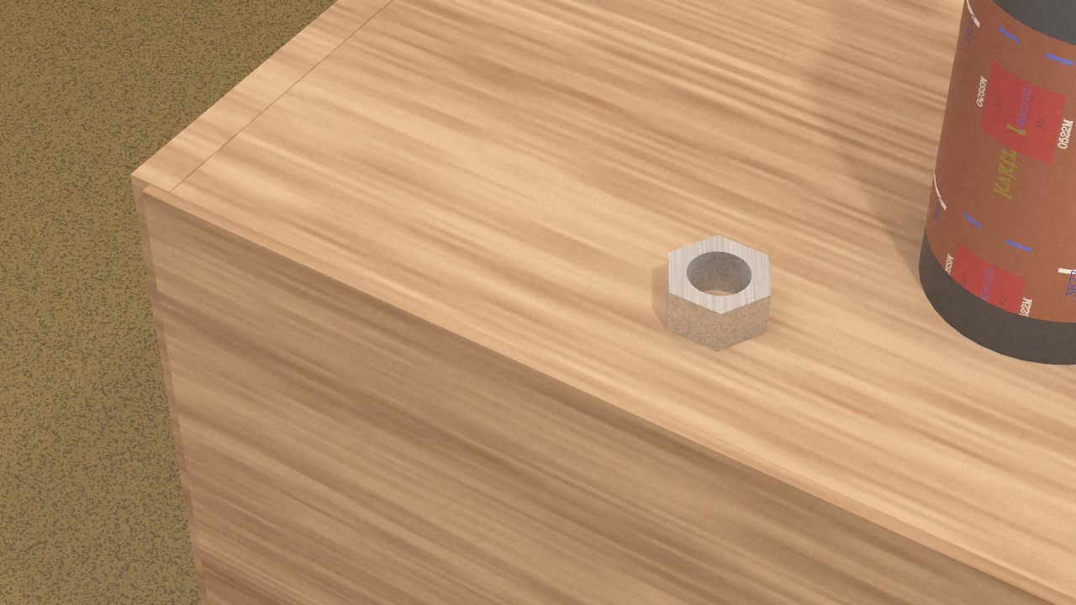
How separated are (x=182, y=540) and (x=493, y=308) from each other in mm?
656

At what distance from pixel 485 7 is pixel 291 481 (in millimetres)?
154

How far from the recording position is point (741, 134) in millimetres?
604

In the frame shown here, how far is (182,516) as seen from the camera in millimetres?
1181

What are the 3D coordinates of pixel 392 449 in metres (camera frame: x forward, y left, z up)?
(0.593, 0.041, -0.041)

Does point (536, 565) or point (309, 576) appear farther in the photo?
point (309, 576)

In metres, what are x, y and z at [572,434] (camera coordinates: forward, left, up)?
(0.544, -0.009, -0.034)

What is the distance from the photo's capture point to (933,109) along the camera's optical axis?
2.010 ft

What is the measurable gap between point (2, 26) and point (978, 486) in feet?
3.73

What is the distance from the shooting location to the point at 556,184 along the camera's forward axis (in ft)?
1.93

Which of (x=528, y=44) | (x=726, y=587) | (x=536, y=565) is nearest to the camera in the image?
(x=726, y=587)

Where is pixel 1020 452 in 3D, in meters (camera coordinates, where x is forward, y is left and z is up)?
(0.516, -0.117, -0.036)

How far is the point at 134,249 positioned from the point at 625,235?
0.81 metres

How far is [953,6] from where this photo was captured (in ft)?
2.13

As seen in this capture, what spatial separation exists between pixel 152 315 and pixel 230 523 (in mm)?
646

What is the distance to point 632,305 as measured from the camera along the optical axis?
0.55 m

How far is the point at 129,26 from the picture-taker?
1.51m

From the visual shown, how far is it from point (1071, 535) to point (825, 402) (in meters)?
0.07

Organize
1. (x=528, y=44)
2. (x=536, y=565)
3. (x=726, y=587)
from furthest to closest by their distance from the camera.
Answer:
(x=528, y=44)
(x=536, y=565)
(x=726, y=587)

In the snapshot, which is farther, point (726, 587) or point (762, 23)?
point (762, 23)

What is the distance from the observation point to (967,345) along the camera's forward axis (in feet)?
1.78

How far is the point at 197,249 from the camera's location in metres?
0.59
